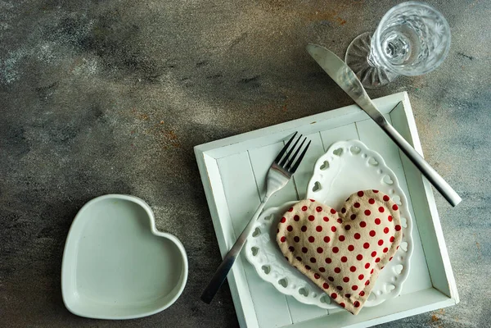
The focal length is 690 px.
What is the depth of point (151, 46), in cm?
75.2
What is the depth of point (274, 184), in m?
0.725
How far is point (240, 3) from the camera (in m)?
0.754
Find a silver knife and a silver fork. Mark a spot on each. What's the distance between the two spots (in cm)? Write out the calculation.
Silver knife: at (377, 116), depth: about 71.9 cm
Silver fork: at (272, 186), depth: about 72.5 cm
Difference across the image: about 13.1 cm
Depth difference = 72.5 - 71.9 = 0.6 cm
Total distance = sqrt(difference across the image^2 + depth difference^2) = sqrt(13.1^2 + 0.6^2) = 13.1 cm
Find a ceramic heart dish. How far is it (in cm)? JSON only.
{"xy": [335, 193], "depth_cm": 72.5}
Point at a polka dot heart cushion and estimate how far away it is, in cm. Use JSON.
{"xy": [342, 244], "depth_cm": 69.4}
